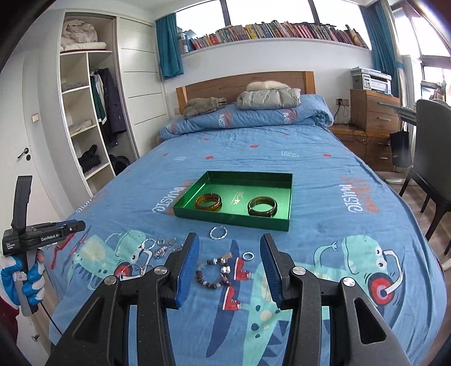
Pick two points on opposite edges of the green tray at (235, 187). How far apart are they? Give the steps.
Actual size ≈ 30.4 cm
Edge pixels: (183, 194), (290, 202)
Size in the image = sqrt((290 - 183)^2 + (202 - 194)^2) = 107 px
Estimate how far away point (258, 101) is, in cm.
125.8
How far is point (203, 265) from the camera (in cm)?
31.8
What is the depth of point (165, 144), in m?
1.346
